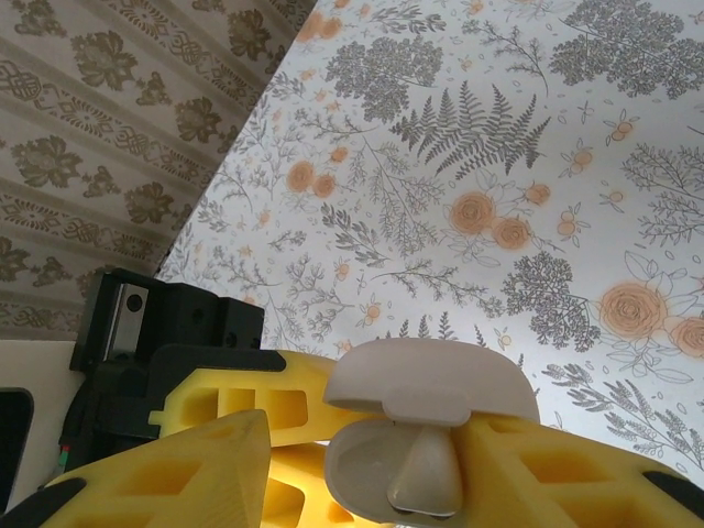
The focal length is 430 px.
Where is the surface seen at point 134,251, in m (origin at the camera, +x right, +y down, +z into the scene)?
(-0.336, -0.019, 0.651)

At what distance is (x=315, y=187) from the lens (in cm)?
49.5

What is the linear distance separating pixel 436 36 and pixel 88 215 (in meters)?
0.50

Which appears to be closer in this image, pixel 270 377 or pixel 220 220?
pixel 270 377

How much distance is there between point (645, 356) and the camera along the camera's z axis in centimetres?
29.7

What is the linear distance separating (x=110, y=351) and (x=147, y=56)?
526mm

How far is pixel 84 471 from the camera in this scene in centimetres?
6.6

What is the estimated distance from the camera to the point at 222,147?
0.67m

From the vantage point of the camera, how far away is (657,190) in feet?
1.04

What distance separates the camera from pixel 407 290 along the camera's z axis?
1.322 feet

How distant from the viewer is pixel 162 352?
0.12 metres

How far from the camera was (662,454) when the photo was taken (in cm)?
28.0

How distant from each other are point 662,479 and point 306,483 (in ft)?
0.25

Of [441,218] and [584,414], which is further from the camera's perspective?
[441,218]

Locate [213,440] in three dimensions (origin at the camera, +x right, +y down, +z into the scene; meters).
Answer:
(-0.025, 0.031, 0.076)

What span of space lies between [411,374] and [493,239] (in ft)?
1.02

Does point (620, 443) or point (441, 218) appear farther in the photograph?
point (441, 218)

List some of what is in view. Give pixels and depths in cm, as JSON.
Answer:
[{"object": "floral desk", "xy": [528, 132], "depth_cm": 38.0}, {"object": "smooth white rounded charging case", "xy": [424, 385], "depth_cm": 8.4}]
